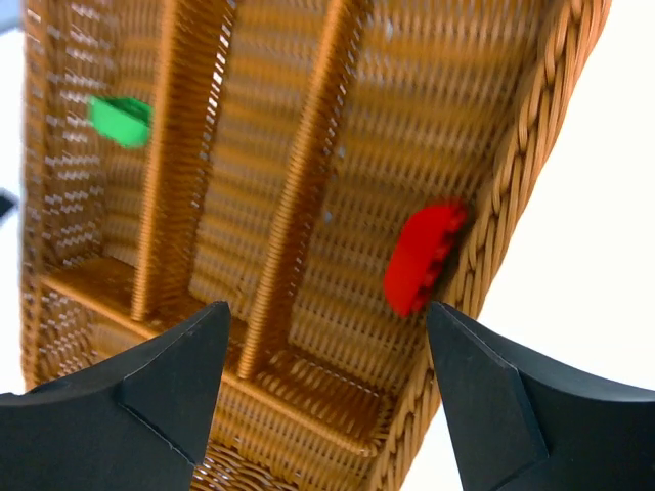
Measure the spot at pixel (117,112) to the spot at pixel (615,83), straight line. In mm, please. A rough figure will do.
278 millimeters.
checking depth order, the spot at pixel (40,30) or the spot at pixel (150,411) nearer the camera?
The spot at pixel (150,411).
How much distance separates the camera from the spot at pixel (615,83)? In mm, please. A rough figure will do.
191 millimeters.
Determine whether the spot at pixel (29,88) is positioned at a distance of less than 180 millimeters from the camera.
Nope.
